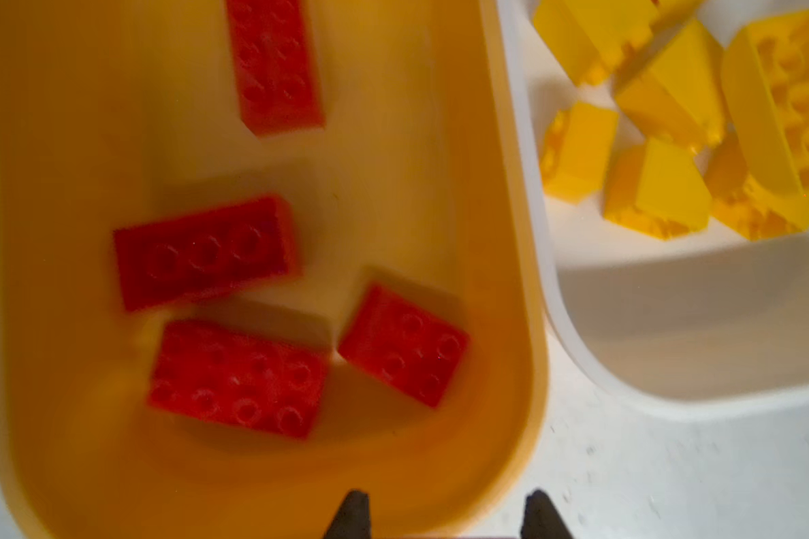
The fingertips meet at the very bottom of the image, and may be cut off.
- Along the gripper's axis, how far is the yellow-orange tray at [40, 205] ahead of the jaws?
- The yellow-orange tray at [40, 205]: 3.1 inches.
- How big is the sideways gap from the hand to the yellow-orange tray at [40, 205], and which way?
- Close to 5.2 inches left.
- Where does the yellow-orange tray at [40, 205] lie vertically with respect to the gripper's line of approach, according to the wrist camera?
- Nudge it 1.3 inches up.
